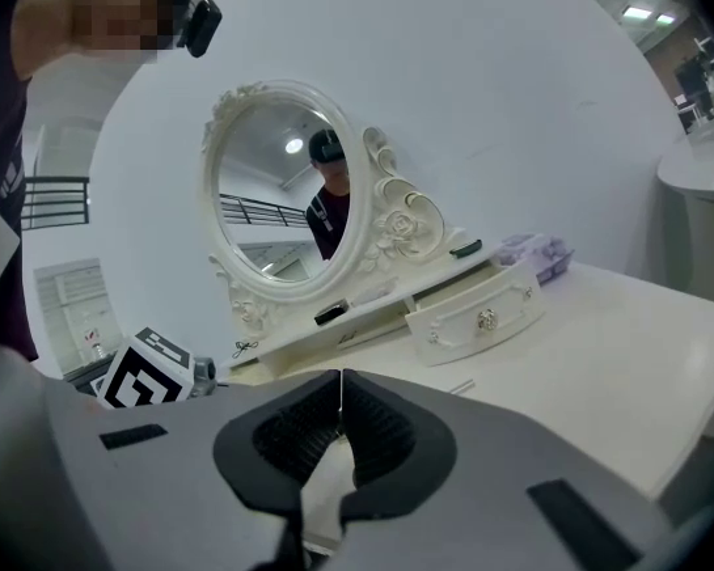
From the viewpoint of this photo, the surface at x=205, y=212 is 52.1cm away.
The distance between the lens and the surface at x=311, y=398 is 8.3cm.
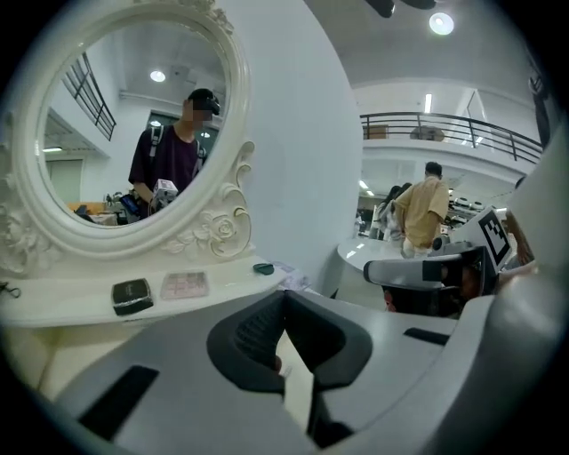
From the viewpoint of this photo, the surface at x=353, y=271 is 80.2cm away.
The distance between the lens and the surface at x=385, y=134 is 263.6cm.
